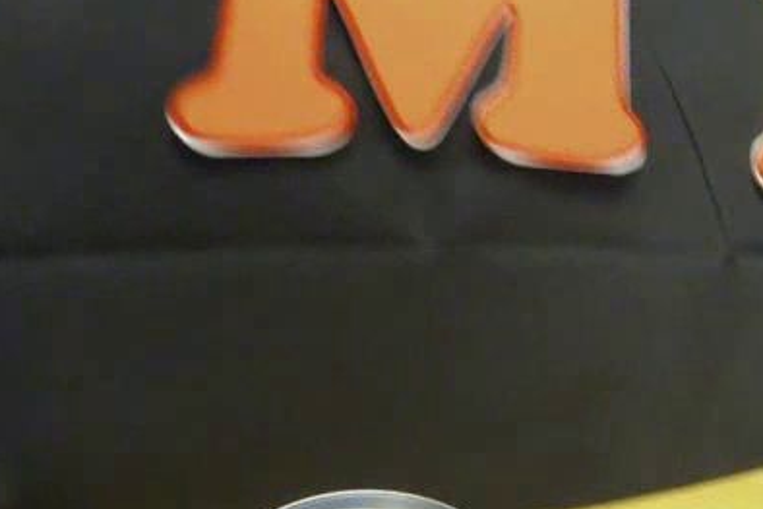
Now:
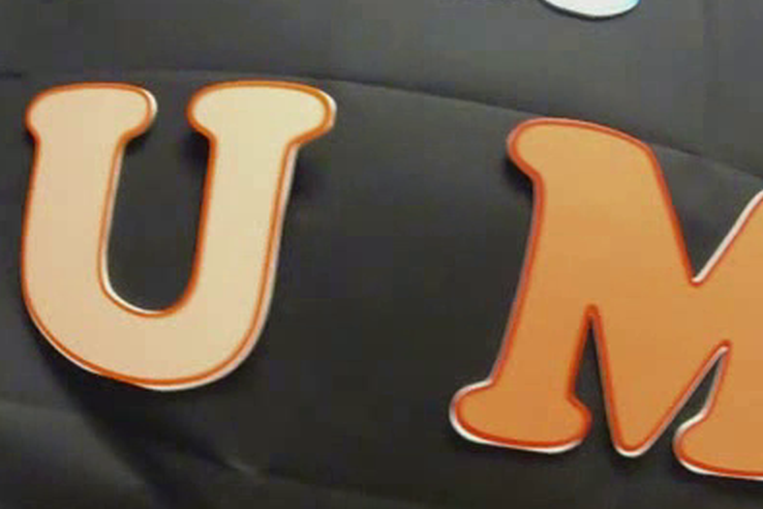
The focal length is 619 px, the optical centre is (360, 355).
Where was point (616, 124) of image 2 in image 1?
out of view
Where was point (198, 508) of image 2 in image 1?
out of view
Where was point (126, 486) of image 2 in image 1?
out of view
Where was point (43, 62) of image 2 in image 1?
out of view
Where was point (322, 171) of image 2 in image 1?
out of view
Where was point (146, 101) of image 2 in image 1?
out of view
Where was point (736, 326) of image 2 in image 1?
out of view
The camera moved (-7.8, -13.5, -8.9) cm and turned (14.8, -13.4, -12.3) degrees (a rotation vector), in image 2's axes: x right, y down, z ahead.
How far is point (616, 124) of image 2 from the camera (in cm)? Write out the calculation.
Same point in image 1: out of view, so can't triangulate
Estimated depth ≈ 48.8 cm
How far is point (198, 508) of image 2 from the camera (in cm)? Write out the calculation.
Same point in image 1: out of view, so can't triangulate
Estimated depth ≈ 55.5 cm
